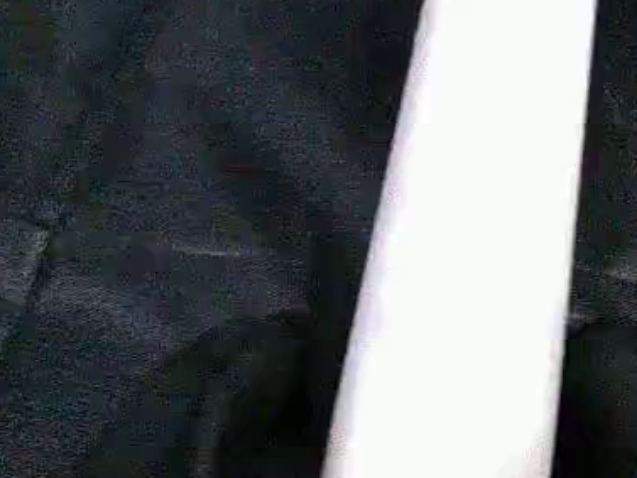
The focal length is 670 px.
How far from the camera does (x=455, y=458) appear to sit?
0.077 meters

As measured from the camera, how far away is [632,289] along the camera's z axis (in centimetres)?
11.8

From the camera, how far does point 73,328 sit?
125mm

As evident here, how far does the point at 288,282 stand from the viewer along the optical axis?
12.5 centimetres

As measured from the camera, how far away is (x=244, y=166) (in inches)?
5.53

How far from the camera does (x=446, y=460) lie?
3.04 inches

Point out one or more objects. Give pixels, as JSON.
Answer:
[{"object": "leg", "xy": [468, 286]}]
